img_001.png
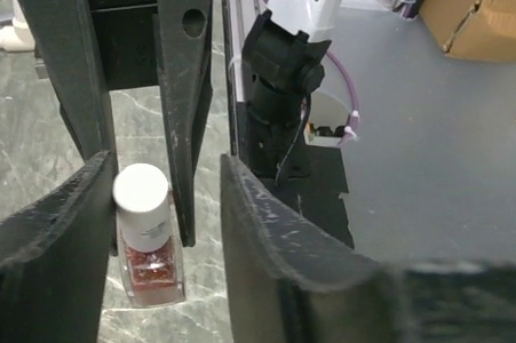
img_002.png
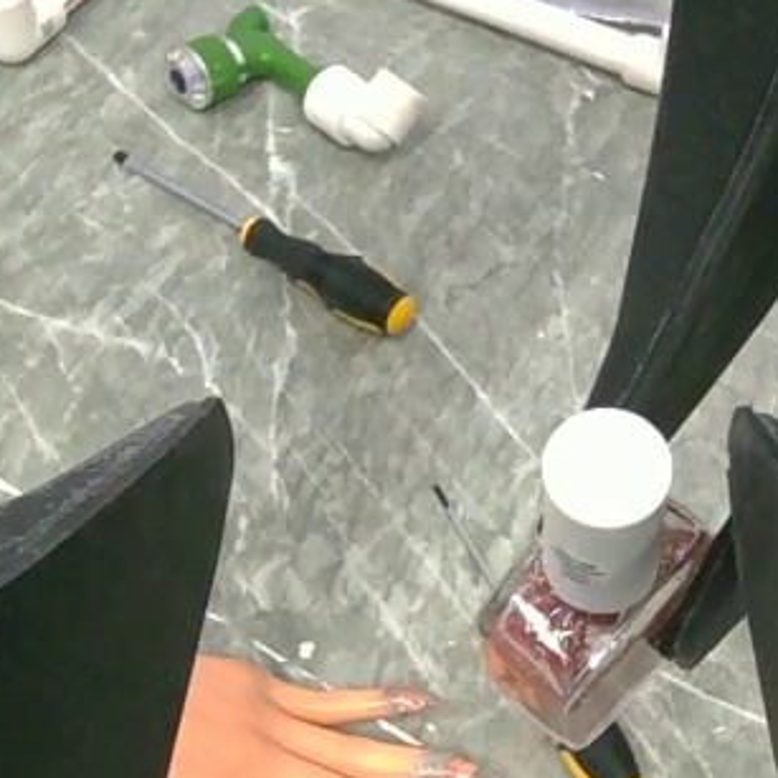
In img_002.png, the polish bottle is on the right.
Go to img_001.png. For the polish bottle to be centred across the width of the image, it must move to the right.
